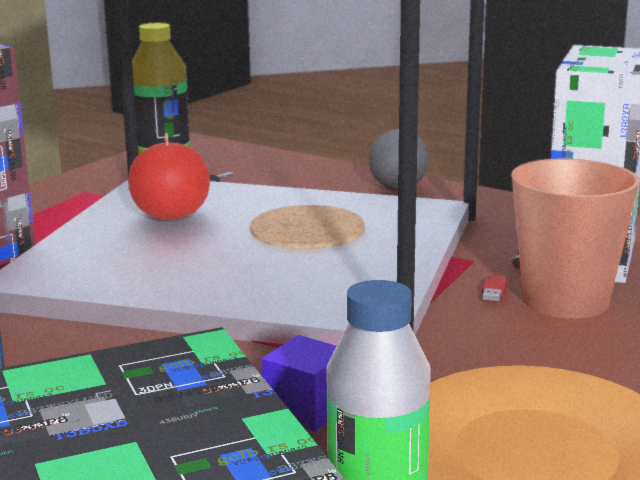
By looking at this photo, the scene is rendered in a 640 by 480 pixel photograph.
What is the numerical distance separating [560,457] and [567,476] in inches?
0.74

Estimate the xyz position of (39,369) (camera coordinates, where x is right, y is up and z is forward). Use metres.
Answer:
(-0.155, -0.072, 0.624)

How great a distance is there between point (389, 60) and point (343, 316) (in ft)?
12.103

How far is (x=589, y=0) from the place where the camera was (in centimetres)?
224.4

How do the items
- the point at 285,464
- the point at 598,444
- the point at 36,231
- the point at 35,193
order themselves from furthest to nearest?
the point at 35,193, the point at 36,231, the point at 598,444, the point at 285,464

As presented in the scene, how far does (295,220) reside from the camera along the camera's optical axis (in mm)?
935

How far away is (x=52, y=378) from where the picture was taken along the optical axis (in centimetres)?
61.4

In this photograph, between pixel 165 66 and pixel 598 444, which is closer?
pixel 598 444

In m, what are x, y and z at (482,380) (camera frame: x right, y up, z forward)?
(0.099, -0.085, 0.686)

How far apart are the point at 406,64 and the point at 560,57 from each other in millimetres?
1729

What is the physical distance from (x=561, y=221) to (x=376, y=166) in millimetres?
310

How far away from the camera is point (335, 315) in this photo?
769 mm

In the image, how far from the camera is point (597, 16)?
88.38 inches

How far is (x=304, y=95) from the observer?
394.5 centimetres

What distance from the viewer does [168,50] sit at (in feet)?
3.702

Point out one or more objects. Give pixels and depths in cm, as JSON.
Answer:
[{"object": "USB stick", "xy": [494, 287], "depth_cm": 83.0}, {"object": "bottle", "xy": [159, 89], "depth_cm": 112.5}]

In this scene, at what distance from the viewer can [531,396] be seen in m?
0.676

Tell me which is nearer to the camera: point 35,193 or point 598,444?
point 598,444
